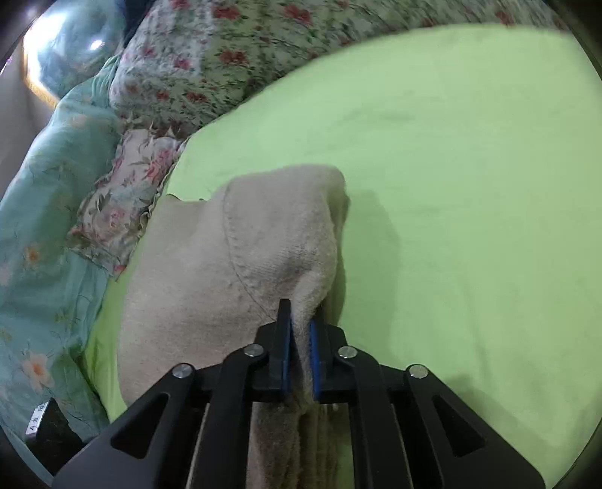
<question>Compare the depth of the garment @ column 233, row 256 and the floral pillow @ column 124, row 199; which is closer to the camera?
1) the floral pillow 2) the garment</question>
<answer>2</answer>
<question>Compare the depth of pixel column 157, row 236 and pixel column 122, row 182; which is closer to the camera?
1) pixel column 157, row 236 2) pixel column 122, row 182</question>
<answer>1</answer>
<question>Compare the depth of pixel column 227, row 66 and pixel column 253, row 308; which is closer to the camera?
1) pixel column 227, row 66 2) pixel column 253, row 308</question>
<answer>2</answer>
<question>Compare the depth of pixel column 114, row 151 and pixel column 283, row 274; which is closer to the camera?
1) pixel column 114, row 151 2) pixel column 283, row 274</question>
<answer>2</answer>
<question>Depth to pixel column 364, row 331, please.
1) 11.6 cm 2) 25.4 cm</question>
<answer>1</answer>
